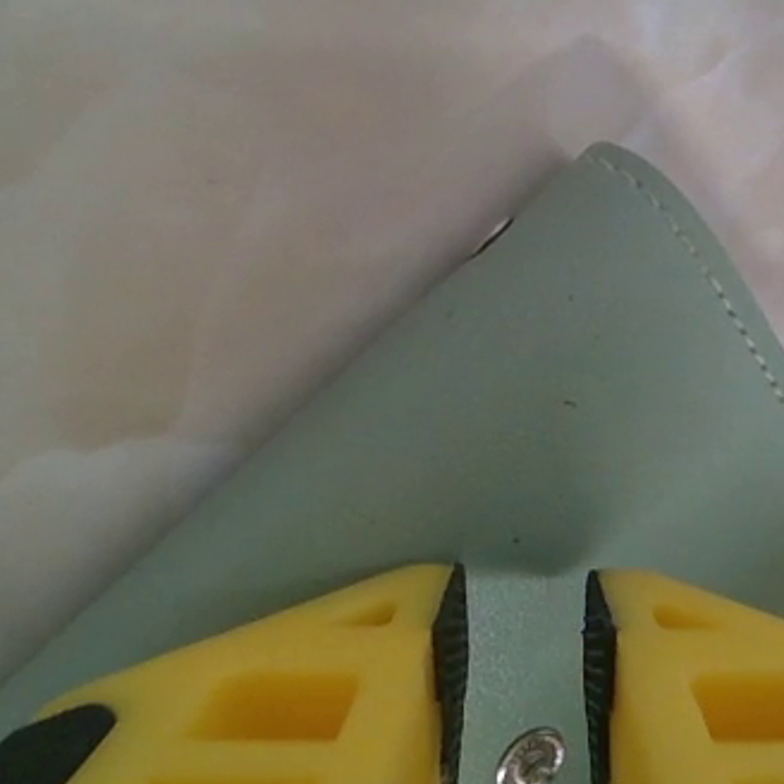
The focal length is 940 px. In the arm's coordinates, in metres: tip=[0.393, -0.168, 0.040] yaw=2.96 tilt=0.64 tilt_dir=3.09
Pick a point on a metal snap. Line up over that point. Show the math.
Metal snap: at (531, 763)
Going straight down, the gripper lands at: (501, 586)
Error right in the image ≈ 0.003 m
Error up in the image ≈ -0.026 m
Image right, in the arm's axes = (cos(yaw), sin(yaw)) = (cos(2.96), sin(2.96)) = (-0.984, 0.181)
Image up, in the arm's axes = (-sin(yaw), cos(yaw)) = (-0.181, -0.984)
Move = error right * image right + error up * image up = 0.003 * (-0.984, 0.181) + (-0.026) * (-0.181, -0.984) = (0.002, 0.026) m
Target = tip + move = (0.393, -0.168) + (0.002, 0.026) = (0.395, -0.142) m
Length of the move = sqrt(0.002^2 + 0.026^2) = 0.026 m
Lined up to begin with (within 0.02 m)? 0.026 >= 0.02, so no
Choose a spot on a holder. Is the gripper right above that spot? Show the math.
Holder: at (536, 405)
Going straight down, the gripper lands at: (501, 586)
Error right in the image ≈ 0.006 m
Error up in the image ≈ 0.018 m
Image right, in the arm's axes = (cos(yaw), sin(yaw)) = (cos(2.96), sin(2.96)) = (-0.984, 0.181)
Image up, in the arm's axes = (-sin(yaw), cos(yaw)) = (-0.181, -0.984)
Move = error right * image right + error up * image up = 0.006 * (-0.984, 0.181) + 0.018 * (-0.181, -0.984) = (-0.009, -0.017) m
Target = tip + move = (0.393, -0.168) + (-0.009, -0.017) = (0.384, -0.185) m
Length of the move = sqrt((-0.009)^2 + (-0.017)^2) = 0.019 m
Lined up (within 0.02 m)? 0.019 < 0.02, so yes
